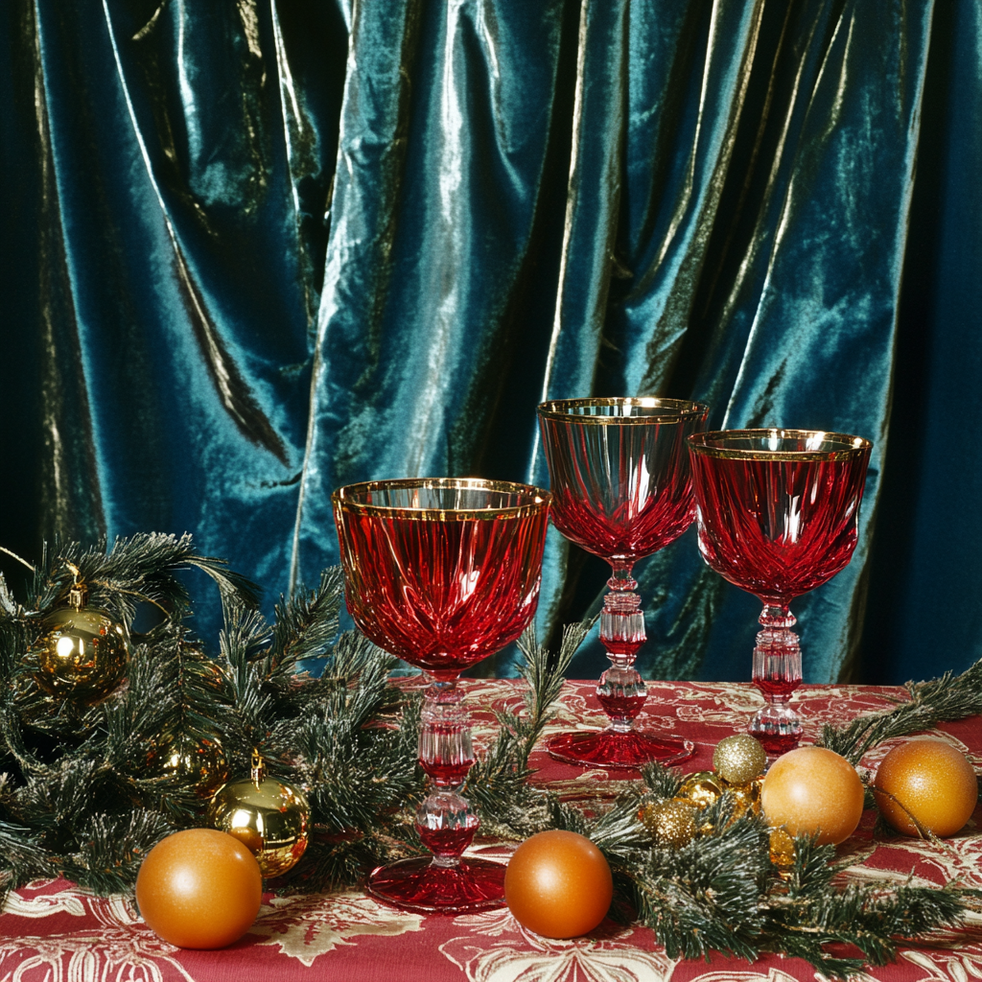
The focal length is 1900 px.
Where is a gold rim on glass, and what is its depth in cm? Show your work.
Position in the image: (437, 483)
Edges: (331, 497), (550, 499)
Span in pixels = sqrt((550 - 331)**2 + (499 - 497)**2) = 219 px
Real span ~ 9.0 cm
Distance = focal length * real span / span in pixels = 1900 * 9.0 / 219 = 78.1 cm
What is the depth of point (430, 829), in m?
0.77
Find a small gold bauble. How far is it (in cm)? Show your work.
Position in the image: (264, 818)
Edges: (231, 781), (299, 857)
Span in pixels = sqrt((299 - 231)**2 + (857 - 781)**2) = 102 px
Real span ~ 4.2 cm
Distance = focal length * real span / span in pixels = 1900 * 4.2 / 102 = 78.2 cm
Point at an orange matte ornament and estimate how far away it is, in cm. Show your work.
Position in the image: (199, 889)
Edges: (136, 887), (261, 890)
Span in pixels = sqrt((261 - 136)**2 + (890 - 887)**2) = 125 px
Real span ~ 4.7 cm
Distance = focal length * real span / span in pixels = 1900 * 4.7 / 125 = 71.4 cm
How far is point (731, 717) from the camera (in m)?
1.02
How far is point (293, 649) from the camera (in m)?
0.92
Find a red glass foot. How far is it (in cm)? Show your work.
Position in the image: (619, 749)
Edges: (546, 747), (693, 749)
Span in pixels = sqrt((693 - 546)**2 + (749 - 747)**2) = 147 px
Real span ~ 7.4 cm
Distance = focal length * real span / span in pixels = 1900 * 7.4 / 147 = 95.6 cm
